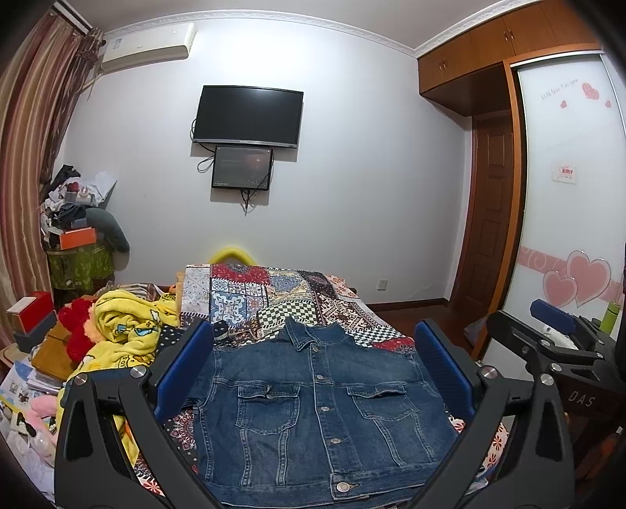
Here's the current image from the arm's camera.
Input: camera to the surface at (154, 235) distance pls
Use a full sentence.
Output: The camera sees the surface at (154, 235) at a depth of 1443 mm.
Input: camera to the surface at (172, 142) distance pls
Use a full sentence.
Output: The camera sees the surface at (172, 142) at a depth of 1319 mm.
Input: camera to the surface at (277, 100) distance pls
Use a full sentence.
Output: The camera sees the surface at (277, 100) at a depth of 1368 mm.
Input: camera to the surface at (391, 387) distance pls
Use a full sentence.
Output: The camera sees the surface at (391, 387) at a depth of 445 mm.
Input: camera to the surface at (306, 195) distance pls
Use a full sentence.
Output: The camera sees the surface at (306, 195) at a depth of 1662 mm.
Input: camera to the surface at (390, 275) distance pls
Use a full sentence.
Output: The camera sees the surface at (390, 275) at a depth of 2022 mm.
